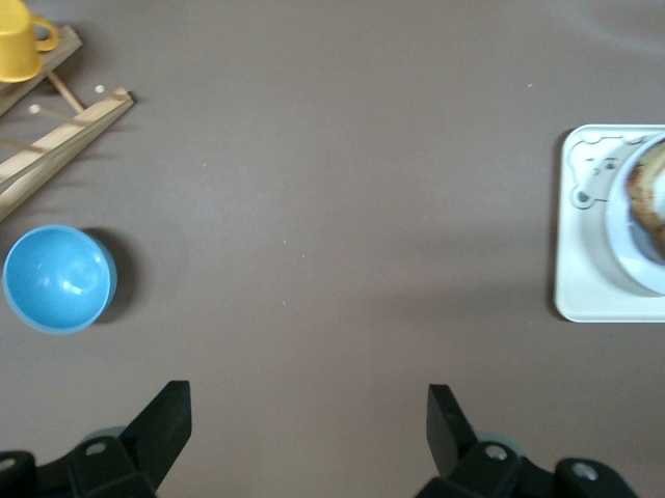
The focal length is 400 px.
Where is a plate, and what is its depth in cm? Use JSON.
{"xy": [638, 256], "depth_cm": 54.4}
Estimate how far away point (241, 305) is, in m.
0.56
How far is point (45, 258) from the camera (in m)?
0.52
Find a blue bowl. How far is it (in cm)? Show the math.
Pixel: (60, 274)
Endpoints: (35, 327), (82, 232)
Size in pixels = sqrt((82 - 35)**2 + (327 - 232)**2) = 106 px
Actual size ~ 13.7 cm
Distance from the camera = focal length * actual size / size in pixels = 400 * 13.7 / 106 = 51.7 cm
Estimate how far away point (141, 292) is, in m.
0.56
